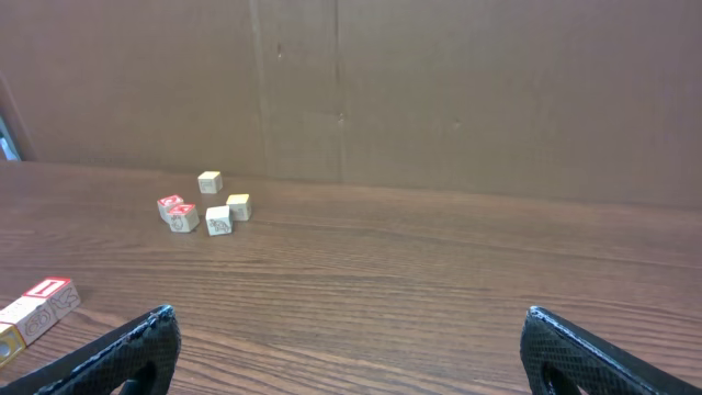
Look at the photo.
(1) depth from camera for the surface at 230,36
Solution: 23 inches.
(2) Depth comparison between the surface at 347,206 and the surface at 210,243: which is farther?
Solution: The surface at 347,206.
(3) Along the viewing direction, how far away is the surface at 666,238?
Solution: 18 inches.
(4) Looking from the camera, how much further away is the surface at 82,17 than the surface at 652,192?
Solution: 5 inches.
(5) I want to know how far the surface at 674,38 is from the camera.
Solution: 18 inches.
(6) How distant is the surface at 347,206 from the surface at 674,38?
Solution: 19 inches.
